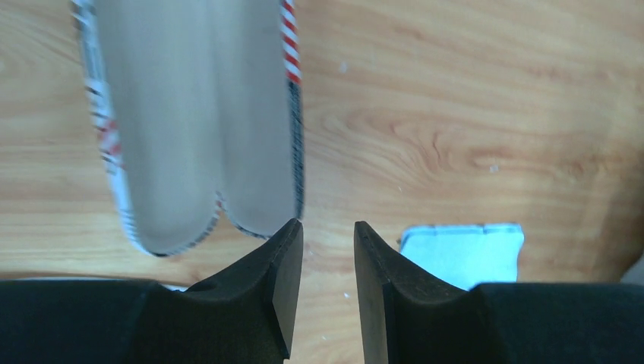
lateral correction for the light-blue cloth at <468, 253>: Right
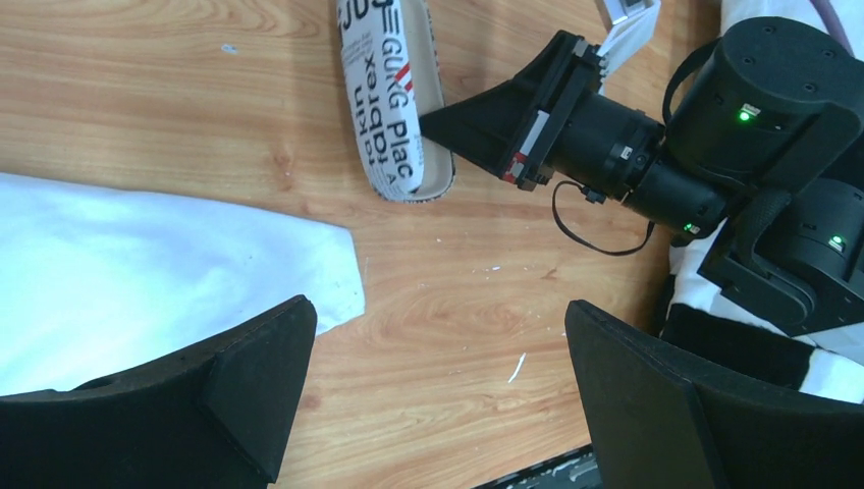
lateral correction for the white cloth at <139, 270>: Left
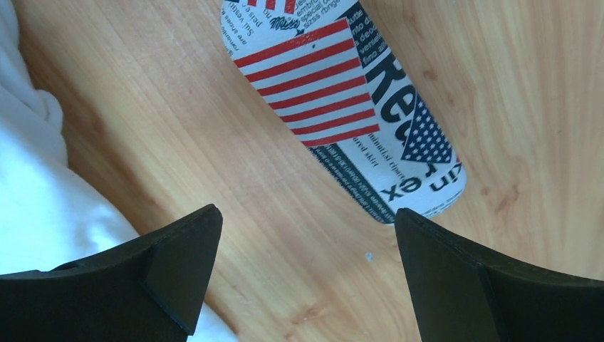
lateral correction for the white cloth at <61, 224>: Left
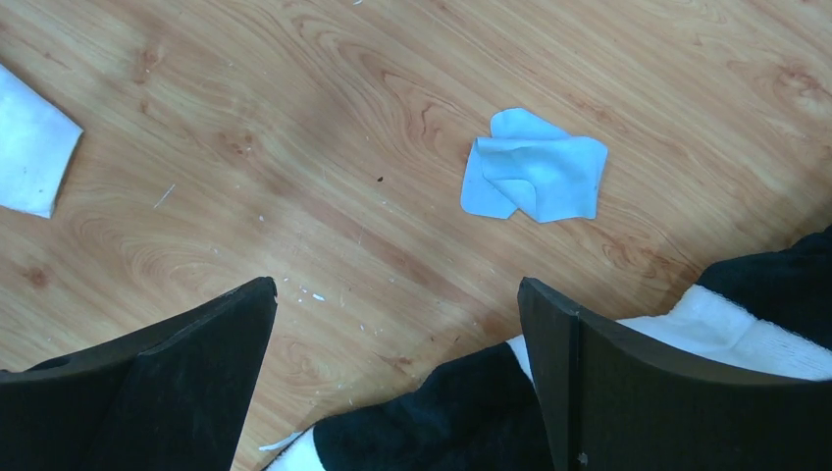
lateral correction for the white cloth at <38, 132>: Left
